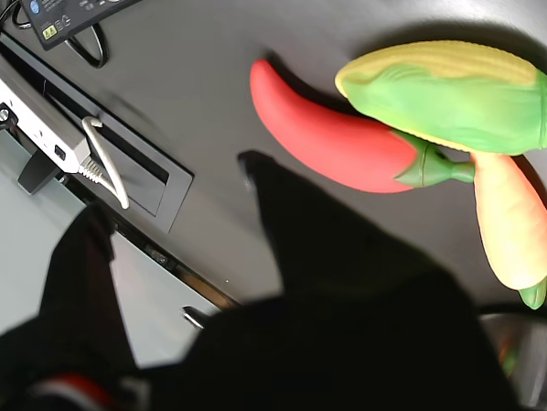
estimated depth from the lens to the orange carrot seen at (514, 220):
18.7 cm
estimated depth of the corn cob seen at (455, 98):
14.9 cm
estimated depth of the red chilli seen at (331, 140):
21.9 cm
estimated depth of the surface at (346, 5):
18.3 cm
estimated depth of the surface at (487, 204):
19.6 cm
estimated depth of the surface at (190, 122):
31.6 cm
